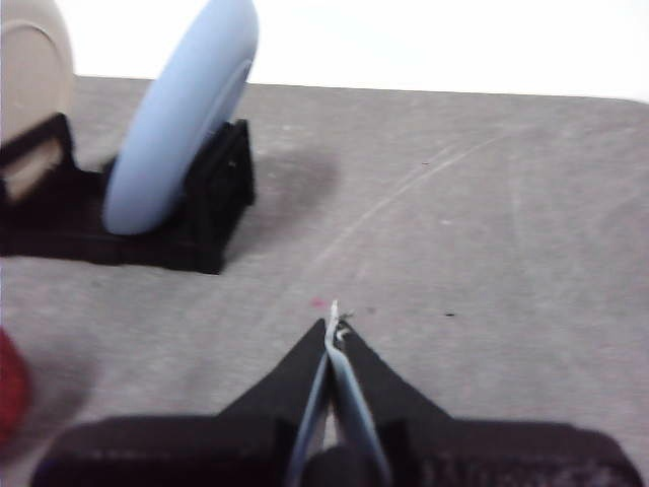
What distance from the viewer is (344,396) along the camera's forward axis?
0.101m

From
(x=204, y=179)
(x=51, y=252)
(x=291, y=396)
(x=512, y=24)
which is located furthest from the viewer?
(x=512, y=24)

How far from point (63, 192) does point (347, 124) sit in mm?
334

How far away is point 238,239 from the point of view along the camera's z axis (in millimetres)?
374

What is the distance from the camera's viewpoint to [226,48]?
270 millimetres

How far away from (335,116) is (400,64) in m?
0.171

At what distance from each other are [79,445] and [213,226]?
28.1 cm

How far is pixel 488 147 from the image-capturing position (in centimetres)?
53.4

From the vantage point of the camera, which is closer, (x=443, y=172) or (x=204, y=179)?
(x=204, y=179)

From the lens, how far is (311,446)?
93 millimetres

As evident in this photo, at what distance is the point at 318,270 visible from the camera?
13.44 inches

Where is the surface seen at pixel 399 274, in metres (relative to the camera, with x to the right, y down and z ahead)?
(0.049, 0.024, 0.338)

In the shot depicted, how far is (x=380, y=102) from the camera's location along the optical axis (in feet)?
2.188

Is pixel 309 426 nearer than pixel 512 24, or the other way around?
pixel 309 426

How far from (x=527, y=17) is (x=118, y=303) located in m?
0.654

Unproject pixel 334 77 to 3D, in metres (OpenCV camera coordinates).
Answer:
(0.002, -0.262, 0.730)

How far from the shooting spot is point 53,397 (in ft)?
0.817
